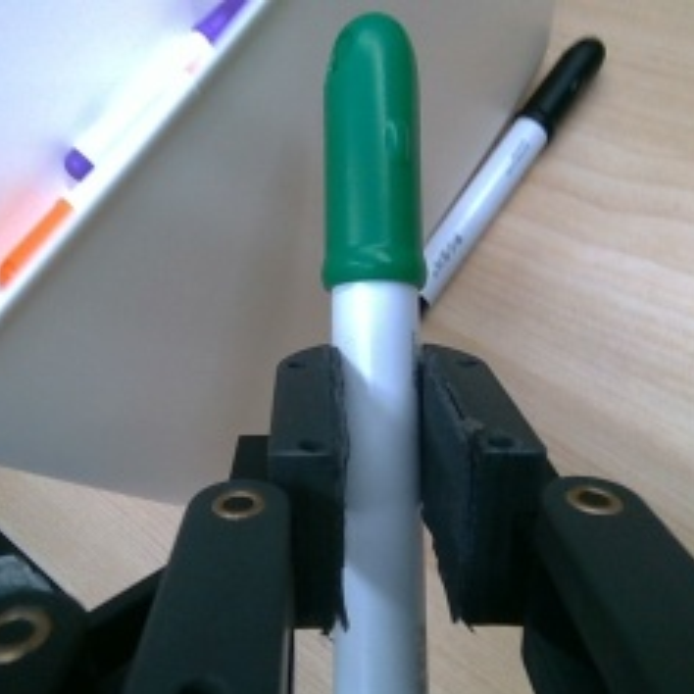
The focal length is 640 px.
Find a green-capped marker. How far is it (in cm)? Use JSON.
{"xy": [371, 216], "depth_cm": 9.4}
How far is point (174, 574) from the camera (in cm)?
5.8
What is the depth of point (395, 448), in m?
0.092
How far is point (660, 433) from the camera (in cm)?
20.4
